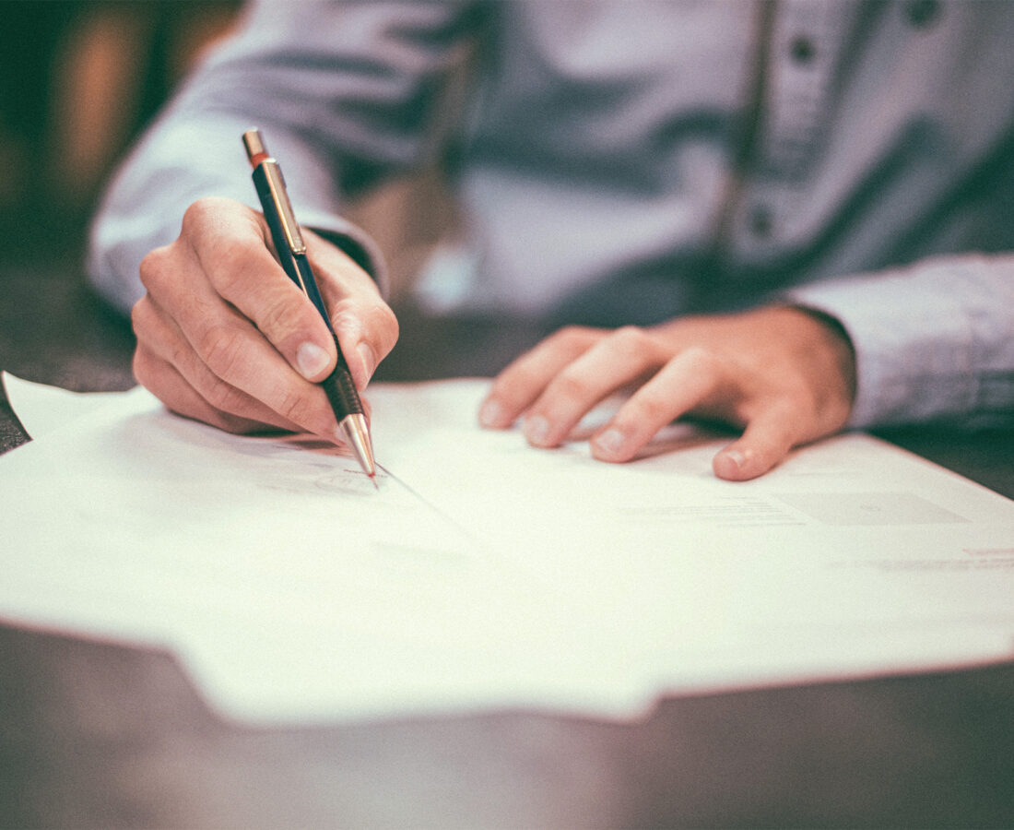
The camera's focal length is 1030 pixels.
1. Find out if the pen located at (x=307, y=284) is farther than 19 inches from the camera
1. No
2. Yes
1.
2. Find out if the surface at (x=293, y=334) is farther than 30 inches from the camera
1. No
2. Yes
1.
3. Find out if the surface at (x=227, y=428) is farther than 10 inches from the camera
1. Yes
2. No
1.
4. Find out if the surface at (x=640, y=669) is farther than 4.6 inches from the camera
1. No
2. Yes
2.
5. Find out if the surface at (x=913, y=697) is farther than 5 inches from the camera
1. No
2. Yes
2.
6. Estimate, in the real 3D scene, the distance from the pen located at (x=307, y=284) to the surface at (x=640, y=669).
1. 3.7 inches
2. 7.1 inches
2.
